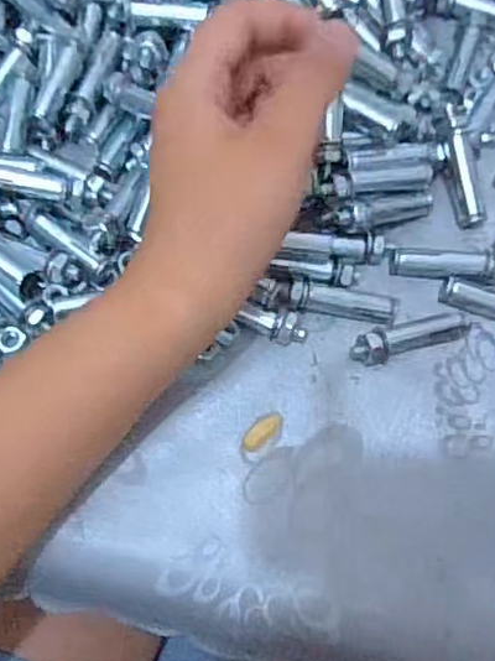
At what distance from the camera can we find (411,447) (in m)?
0.313

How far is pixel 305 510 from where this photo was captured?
0.290 m

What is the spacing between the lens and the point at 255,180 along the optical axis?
24.2 cm

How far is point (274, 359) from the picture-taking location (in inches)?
12.65

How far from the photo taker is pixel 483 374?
0.335 m

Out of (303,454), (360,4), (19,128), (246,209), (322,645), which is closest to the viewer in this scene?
(246,209)

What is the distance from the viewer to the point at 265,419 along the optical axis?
0.307 metres

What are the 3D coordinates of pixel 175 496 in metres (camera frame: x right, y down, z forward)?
(-0.031, 0.071, 0.287)

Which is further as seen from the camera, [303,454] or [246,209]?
[303,454]

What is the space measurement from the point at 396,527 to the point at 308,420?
5.8 cm

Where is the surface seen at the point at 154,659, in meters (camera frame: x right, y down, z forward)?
(-0.065, 0.231, 0.459)

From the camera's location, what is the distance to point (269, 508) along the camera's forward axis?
0.944ft

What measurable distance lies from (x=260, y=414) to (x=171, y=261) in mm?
95

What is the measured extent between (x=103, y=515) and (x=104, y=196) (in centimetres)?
15.1

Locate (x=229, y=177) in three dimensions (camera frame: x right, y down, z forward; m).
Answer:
(-0.007, -0.050, 0.242)

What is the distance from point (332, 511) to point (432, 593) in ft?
0.167

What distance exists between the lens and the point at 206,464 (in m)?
0.293

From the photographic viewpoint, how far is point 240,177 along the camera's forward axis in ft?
0.791

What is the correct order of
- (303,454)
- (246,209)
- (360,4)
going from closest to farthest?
(246,209) → (303,454) → (360,4)

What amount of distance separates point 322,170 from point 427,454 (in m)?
0.139

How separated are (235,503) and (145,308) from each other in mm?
97

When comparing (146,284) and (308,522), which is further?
(308,522)

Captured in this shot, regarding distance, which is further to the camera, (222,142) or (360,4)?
(360,4)
